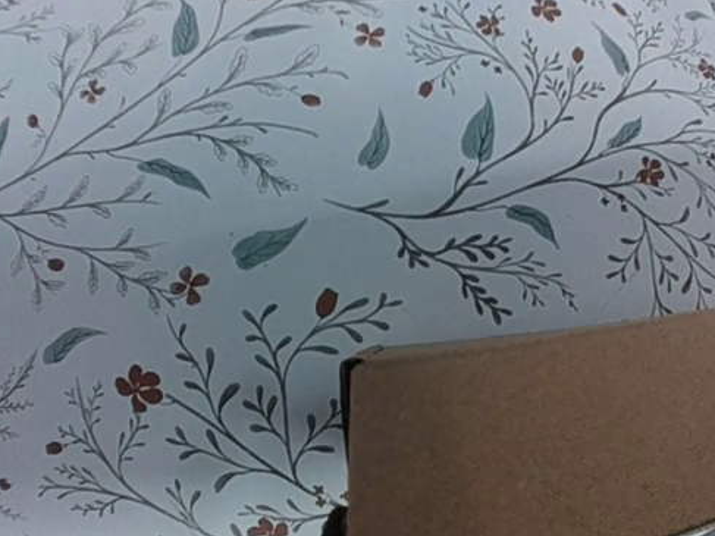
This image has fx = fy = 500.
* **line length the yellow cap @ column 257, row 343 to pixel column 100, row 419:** no yellow cap visible
* **Euclidean distance pixel column 260, row 329 to pixel column 24, row 251:** 0.113 m
* **box position in the image:** column 583, row 441
